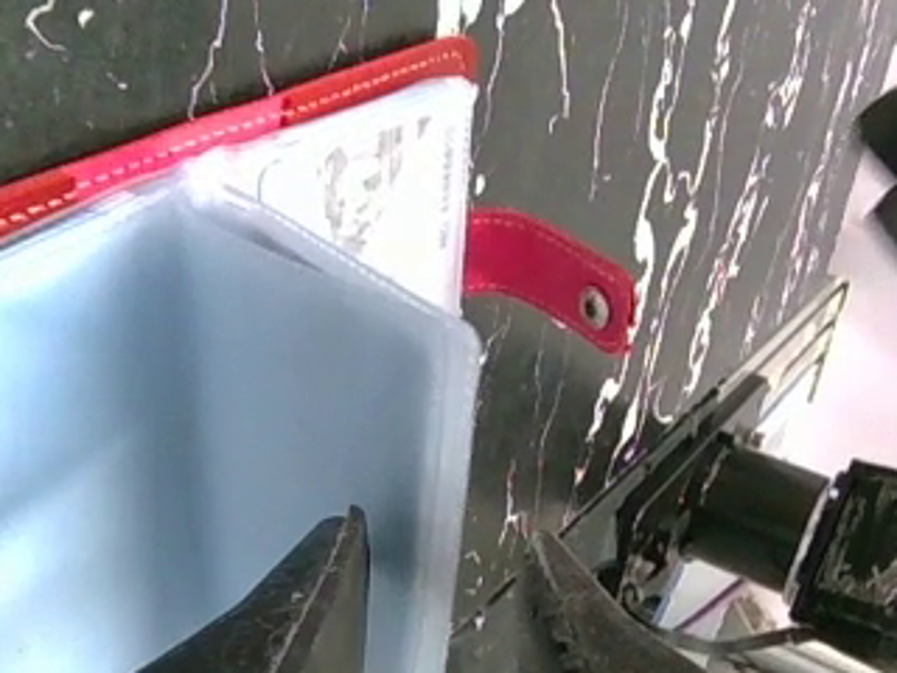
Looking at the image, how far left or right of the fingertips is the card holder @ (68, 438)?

2.0 inches to the left.

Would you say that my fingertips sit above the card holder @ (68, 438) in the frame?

No.

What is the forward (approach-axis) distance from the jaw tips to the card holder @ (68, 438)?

0.4 inches.

